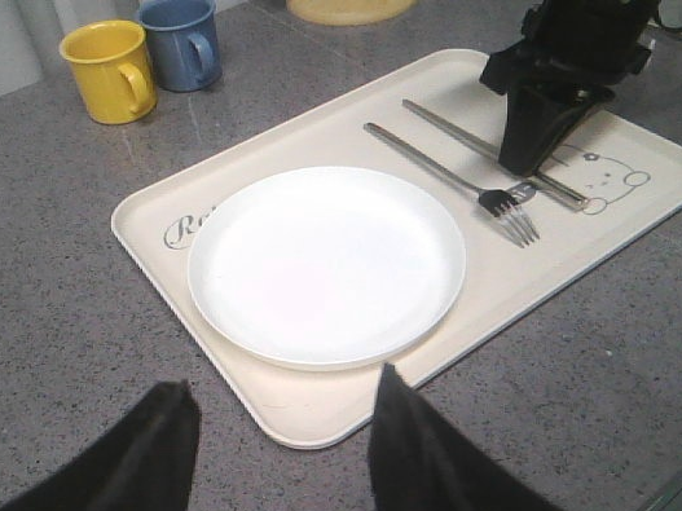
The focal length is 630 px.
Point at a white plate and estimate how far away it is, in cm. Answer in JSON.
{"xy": [325, 268], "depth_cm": 43.2}
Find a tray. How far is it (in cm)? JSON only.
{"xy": [641, 175], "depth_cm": 47.0}
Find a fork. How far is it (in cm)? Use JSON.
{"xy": [500, 203], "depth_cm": 44.6}
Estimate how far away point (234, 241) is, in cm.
45.6
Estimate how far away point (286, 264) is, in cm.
43.8
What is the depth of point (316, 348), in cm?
38.6
